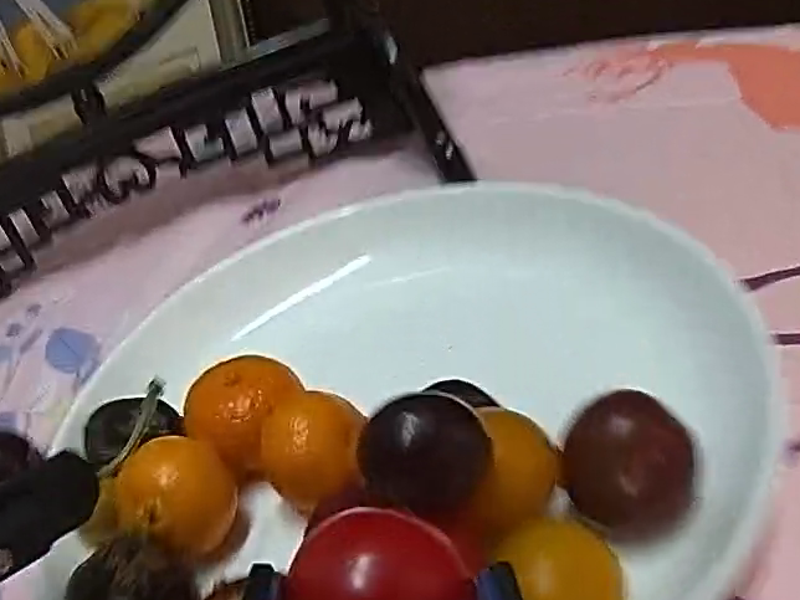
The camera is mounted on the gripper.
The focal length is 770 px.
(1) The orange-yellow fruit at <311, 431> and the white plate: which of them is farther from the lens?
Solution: The white plate
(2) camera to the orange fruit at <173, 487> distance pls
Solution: Approximately 0.230 m
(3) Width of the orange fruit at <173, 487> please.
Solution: Approximately 0.040 m
